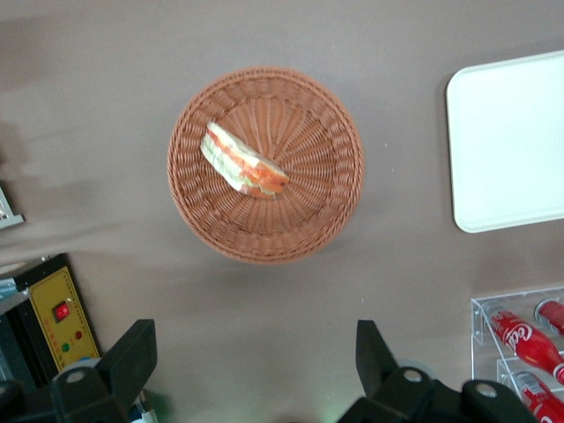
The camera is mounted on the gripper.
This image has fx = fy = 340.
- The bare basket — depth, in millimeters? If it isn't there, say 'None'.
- None
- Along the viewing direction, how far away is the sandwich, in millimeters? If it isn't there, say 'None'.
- 479 mm
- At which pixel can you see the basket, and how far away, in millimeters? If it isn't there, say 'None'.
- [264, 225], 574 mm
